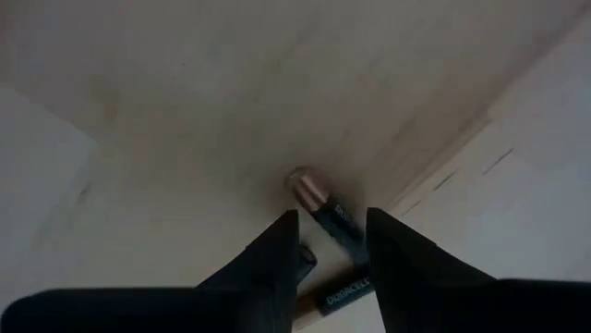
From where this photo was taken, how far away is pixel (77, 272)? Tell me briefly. I'd say 4.4 in.
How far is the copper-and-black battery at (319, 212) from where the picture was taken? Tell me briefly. Around 4.1 in.
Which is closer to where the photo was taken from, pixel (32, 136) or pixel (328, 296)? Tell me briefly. That would be pixel (32, 136).
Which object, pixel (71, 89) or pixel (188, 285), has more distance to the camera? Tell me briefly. That's pixel (188, 285).
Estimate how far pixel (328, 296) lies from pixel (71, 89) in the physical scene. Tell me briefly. ~4.6 in
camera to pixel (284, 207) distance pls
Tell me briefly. Close to 4.4 in.
